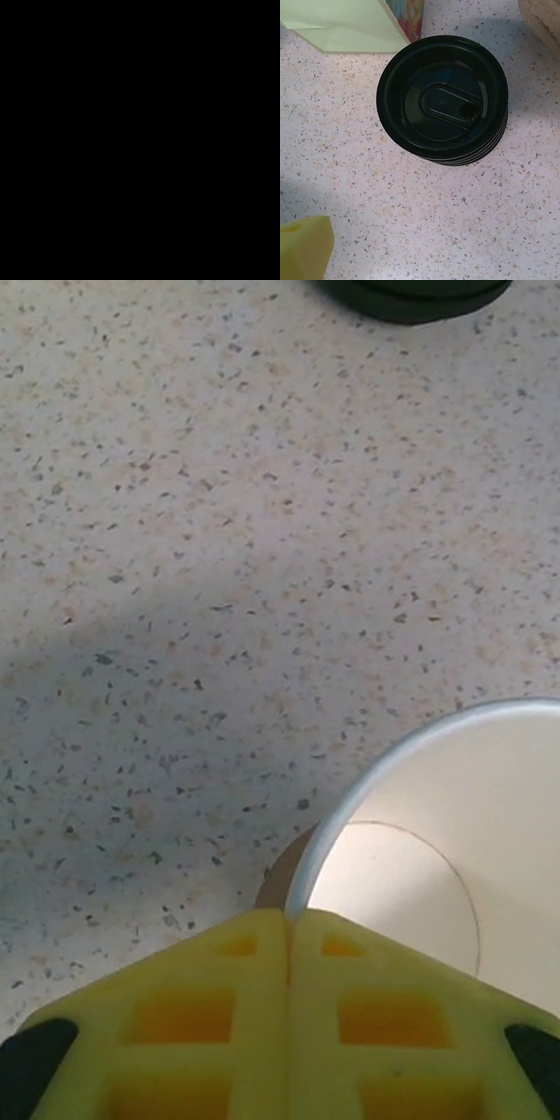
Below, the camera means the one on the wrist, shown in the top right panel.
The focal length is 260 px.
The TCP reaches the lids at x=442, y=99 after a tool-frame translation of 2 millimetres to the left, 8 millimetres up and 121 millimetres forward.
